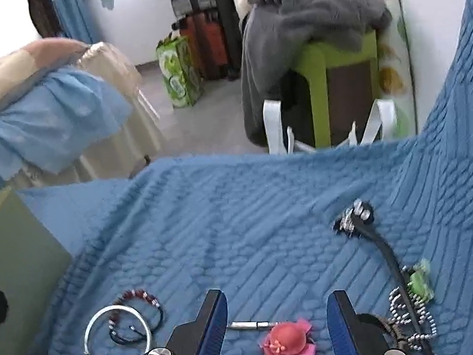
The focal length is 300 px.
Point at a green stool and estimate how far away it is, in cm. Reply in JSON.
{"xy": [320, 99], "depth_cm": 64.6}
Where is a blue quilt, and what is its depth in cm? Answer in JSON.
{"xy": [325, 211], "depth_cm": 28.5}
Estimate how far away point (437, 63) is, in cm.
48.3
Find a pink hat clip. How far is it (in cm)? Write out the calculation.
Pixel: (288, 343)
Edges: (261, 350), (311, 340)
Size in the image = sqrt((311 - 261)^2 + (350 - 340)^2) = 51 px
Physical size: about 3.5 cm
Distance from the camera = focal length * physical size / size in the image = 300 * 3.5 / 51 = 20.6 cm
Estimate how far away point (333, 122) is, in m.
0.70
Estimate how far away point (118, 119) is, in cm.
71.9
